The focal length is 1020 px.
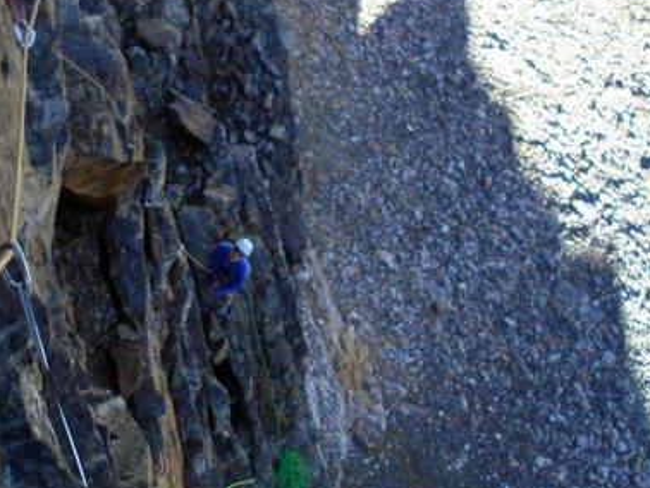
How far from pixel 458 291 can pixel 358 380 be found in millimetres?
2855

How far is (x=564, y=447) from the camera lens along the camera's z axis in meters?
14.2

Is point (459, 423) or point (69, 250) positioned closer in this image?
point (69, 250)

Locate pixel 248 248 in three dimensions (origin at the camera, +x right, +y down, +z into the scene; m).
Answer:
(-0.68, 0.04, 9.00)

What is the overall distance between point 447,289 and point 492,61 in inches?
186

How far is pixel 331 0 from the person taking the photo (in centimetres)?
1609

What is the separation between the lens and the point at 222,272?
896 cm

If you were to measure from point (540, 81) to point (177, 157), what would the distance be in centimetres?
952

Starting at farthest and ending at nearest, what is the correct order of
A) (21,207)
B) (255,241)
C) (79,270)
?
(255,241) → (79,270) → (21,207)

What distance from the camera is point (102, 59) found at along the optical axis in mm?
7272

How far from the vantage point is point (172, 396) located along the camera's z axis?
7942 mm

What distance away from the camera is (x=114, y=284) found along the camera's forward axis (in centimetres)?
698

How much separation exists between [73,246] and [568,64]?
518 inches

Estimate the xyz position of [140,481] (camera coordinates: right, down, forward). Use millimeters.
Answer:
(-1041, 1338, 5713)

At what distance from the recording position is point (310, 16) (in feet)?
51.0

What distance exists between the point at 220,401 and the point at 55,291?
330 centimetres

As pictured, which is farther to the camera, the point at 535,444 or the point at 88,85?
the point at 535,444

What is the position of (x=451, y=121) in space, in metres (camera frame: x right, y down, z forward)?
(1.96, -1.94, 16.33)

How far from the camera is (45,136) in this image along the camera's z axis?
5703 millimetres

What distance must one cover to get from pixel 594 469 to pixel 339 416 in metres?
4.40

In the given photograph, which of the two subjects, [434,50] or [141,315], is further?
[434,50]

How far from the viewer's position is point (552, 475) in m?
13.9

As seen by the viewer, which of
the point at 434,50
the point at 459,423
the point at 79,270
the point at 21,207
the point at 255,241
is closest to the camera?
the point at 21,207
